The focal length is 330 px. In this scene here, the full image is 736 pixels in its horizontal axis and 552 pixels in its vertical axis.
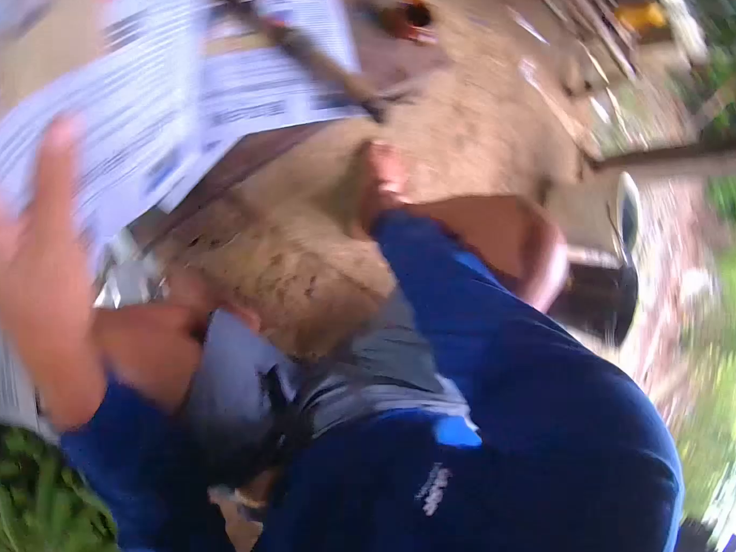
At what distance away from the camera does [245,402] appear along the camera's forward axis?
1.107ft

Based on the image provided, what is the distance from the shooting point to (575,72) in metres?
1.213

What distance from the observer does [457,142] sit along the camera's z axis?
2.794 ft

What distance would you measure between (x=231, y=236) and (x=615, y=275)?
1.066m

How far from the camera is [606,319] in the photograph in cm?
86.1

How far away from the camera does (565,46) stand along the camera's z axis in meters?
1.210

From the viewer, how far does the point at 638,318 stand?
1.738 metres

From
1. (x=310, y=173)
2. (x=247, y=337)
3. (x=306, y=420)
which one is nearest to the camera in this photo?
(x=306, y=420)

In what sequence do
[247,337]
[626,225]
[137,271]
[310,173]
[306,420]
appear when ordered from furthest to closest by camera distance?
[626,225]
[310,173]
[137,271]
[247,337]
[306,420]

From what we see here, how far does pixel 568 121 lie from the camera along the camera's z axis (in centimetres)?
117.7

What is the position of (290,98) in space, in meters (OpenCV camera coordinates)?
(-0.115, -0.270, 0.439)

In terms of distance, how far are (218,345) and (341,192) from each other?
48.3cm

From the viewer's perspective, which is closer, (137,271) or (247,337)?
(247,337)

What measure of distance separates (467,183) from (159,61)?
33.84 inches

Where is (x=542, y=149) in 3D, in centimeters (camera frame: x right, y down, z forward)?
(66.8, -49.5, 107.2)

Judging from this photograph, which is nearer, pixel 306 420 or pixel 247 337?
pixel 306 420

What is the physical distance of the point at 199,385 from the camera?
0.934 ft

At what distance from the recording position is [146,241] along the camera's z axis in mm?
398

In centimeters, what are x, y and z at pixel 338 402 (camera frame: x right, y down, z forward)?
(-3.6, 15.9, 39.3)

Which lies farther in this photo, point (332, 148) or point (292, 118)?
point (332, 148)

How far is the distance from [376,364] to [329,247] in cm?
36.4

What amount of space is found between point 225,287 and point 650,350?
10.418 feet

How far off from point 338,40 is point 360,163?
323 mm
